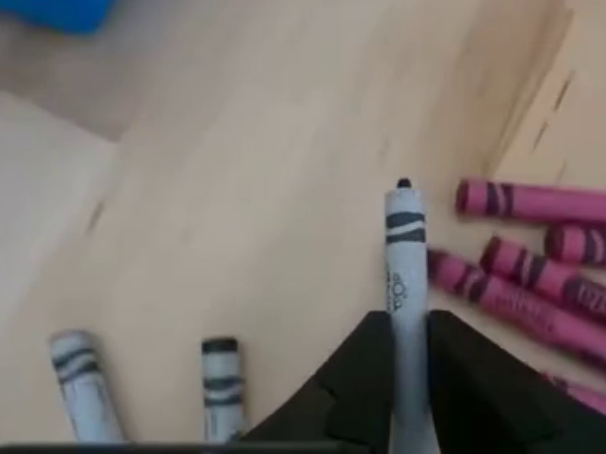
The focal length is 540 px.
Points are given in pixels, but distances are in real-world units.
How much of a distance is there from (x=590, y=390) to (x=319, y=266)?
0.068 metres

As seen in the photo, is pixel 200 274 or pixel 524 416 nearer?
pixel 524 416

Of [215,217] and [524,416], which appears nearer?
[524,416]

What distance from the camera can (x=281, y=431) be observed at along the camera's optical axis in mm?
60

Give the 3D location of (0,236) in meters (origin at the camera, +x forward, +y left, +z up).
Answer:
(0.145, 0.076, -0.003)

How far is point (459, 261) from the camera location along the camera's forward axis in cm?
12.2

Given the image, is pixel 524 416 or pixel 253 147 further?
pixel 253 147

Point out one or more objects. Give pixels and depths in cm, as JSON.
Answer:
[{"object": "silver-grey crayon", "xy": [403, 261], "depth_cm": 10.4}]

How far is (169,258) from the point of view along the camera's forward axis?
0.137 meters

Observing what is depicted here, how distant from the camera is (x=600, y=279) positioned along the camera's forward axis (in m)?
0.120

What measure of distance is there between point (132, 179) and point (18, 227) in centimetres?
3.1

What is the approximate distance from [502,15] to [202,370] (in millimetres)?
125

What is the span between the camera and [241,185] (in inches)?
5.55

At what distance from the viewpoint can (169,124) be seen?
0.149 metres

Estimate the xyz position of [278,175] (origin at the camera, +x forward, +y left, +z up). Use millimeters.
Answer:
(141, 6, 13)

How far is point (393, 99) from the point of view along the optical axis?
14.4 centimetres

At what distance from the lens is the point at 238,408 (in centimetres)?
12.1

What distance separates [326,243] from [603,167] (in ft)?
0.244
